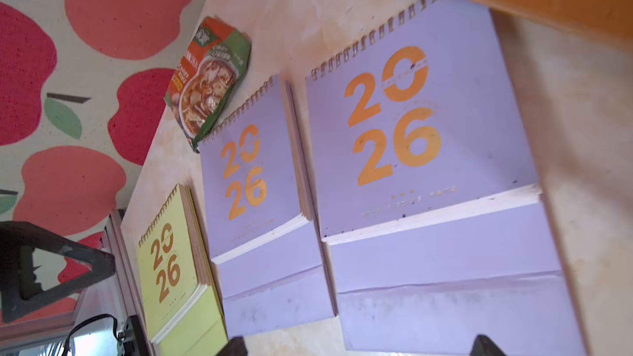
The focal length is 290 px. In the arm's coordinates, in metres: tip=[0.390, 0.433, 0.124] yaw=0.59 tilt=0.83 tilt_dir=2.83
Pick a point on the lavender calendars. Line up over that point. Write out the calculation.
Lavender calendars: at (425, 125)
Where the gripper would land: (454, 299)
Offset right in the picture ≈ -0.013 m
Offset up in the picture ≈ 0.106 m
Picture right, in the arm's axes = (cos(yaw), sin(yaw)) = (cos(0.59), sin(0.59)) = (0.831, 0.556)
Picture up, in the arm's axes = (-sin(yaw), cos(yaw)) = (-0.556, 0.831)
Move = offset right * picture right + offset up * picture up = -0.013 * (0.831, 0.556) + 0.106 * (-0.556, 0.831) = (-0.070, 0.081) m
Goal = tip + move = (0.390, 0.433) + (-0.070, 0.081) = (0.320, 0.514) m
Distance to move = sqrt((-0.070)^2 + 0.081^2) = 0.107 m
Lined up before moving (within 0.02 m)? 0.107 >= 0.02, so no
